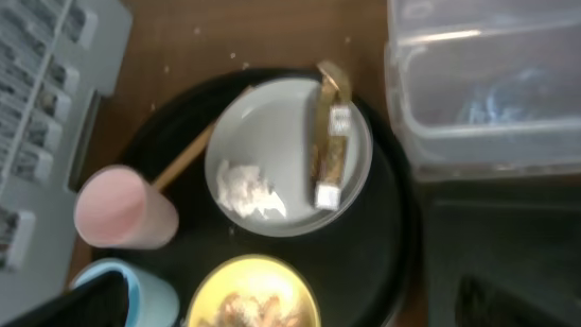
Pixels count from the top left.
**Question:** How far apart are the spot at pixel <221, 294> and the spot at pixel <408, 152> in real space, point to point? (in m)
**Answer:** 0.238m

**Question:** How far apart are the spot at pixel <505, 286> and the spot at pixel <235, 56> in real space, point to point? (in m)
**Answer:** 0.414m

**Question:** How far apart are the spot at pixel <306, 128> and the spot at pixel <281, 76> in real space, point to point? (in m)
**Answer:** 0.075m

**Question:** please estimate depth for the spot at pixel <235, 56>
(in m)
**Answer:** 0.482m

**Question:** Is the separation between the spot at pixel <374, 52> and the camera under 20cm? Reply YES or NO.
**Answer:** NO

